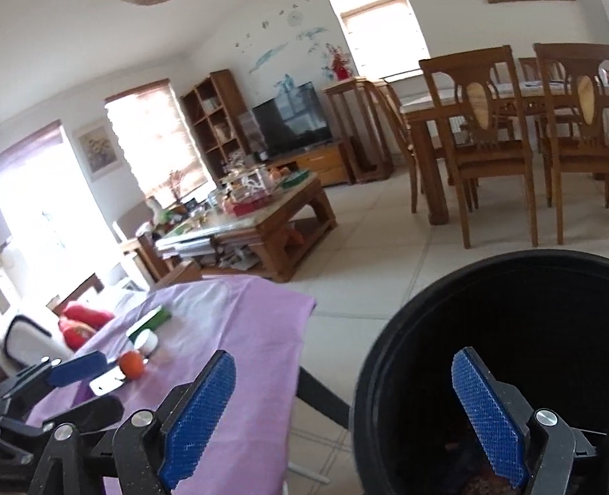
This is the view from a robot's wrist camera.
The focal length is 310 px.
The spot at <416, 185> vs the spot at <595, 367>, which is nearer the lens?
Answer:
spot at <595, 367>
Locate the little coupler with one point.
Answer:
not in frame
What distance is the spot at <528, 72> from the camera at? Give it in meters. Round it. Just the number.
Answer:
2.1
I'm trying to tell which is farther from the camera, the spot at <270, 108> or the bin at pixel <539, 340>.
Answer:
spot at <270, 108>
Point to a TV, then give the depth in meters.
Answer:
<293, 115>, 3.5 m
